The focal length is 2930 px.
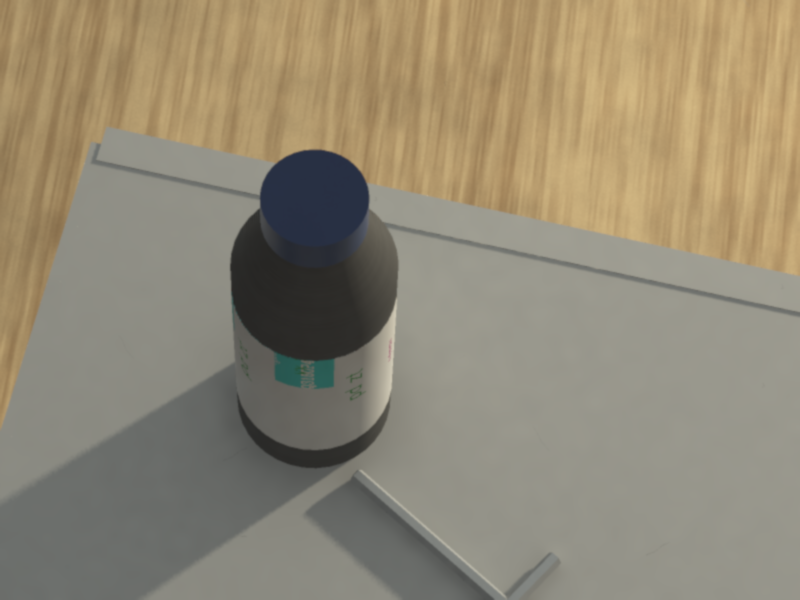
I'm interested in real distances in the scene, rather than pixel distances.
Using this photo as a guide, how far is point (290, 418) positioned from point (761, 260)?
0.686 meters

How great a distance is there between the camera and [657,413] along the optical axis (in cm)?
92.4

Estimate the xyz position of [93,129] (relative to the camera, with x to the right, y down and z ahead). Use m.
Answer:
(-0.162, -0.090, 1.549)

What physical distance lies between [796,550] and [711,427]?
0.048m

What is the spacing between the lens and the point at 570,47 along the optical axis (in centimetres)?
157.9

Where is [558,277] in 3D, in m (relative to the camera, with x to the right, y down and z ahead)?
(0.051, -0.007, 0.944)

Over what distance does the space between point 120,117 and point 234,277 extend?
73.2cm

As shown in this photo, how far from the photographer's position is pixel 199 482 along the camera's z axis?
2.984ft

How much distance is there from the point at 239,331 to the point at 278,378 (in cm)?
1.8

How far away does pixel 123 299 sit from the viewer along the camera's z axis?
3.071ft

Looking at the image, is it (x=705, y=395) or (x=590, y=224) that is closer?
(x=705, y=395)

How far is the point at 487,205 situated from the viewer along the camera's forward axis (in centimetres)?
153.6

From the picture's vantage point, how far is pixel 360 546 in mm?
902

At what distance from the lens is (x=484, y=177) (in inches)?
60.75

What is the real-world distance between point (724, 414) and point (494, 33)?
683 millimetres

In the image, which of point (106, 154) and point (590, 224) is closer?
point (106, 154)

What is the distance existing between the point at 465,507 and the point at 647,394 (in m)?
0.070

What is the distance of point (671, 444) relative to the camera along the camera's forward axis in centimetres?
92.0

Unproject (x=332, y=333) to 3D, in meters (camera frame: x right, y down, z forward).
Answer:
(-0.019, 0.009, 0.827)

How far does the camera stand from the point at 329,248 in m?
0.797
